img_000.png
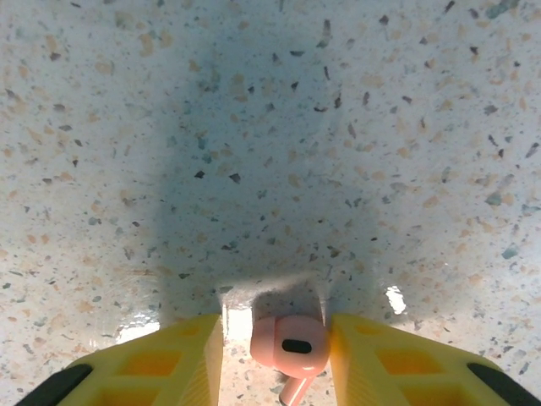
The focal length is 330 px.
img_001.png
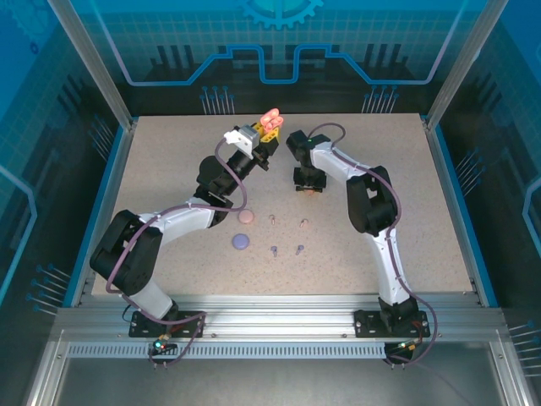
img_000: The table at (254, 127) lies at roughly 0.076 m from the camera.
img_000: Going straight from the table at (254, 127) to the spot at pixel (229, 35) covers 0.020 m.
